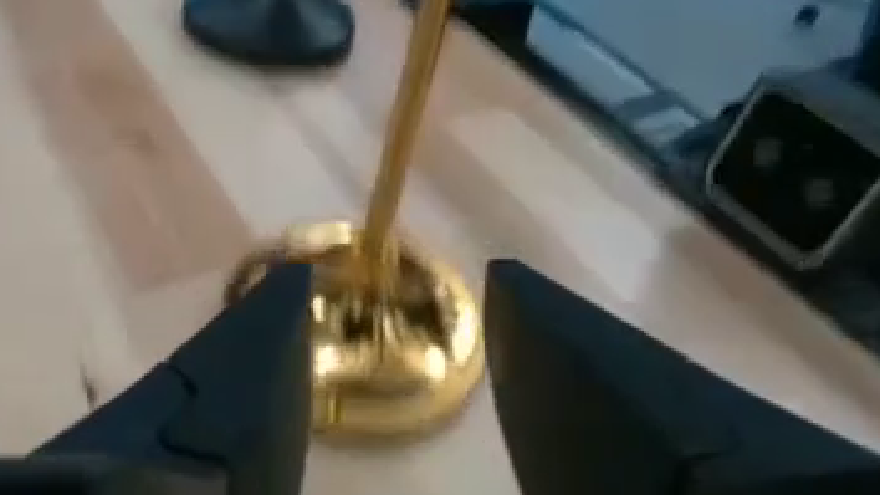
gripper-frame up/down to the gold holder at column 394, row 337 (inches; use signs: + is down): 2.0
